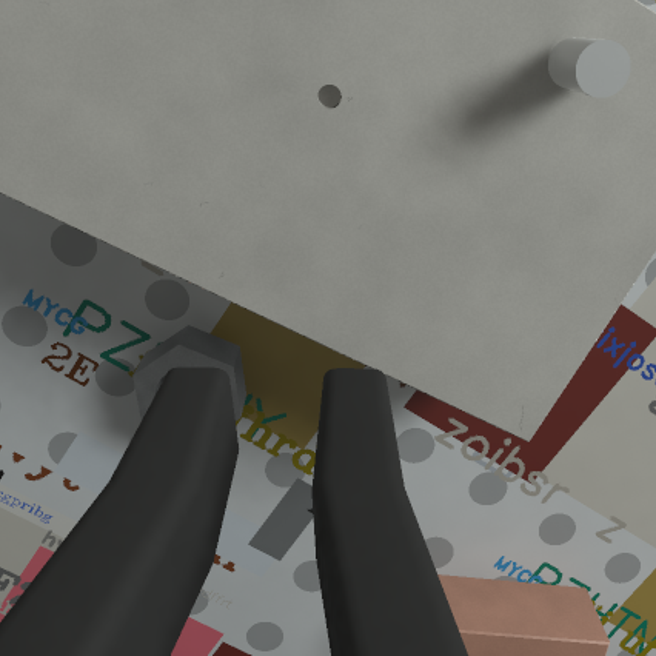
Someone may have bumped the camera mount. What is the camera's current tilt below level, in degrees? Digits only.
68
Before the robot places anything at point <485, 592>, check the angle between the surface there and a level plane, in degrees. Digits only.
90
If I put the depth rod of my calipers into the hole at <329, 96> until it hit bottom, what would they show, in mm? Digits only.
5
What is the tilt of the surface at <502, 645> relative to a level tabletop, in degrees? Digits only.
0
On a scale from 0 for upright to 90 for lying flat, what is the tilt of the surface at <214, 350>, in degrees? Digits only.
1
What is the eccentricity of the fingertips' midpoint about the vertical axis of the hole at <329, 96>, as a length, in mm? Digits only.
27
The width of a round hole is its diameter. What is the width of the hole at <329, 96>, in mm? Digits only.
7
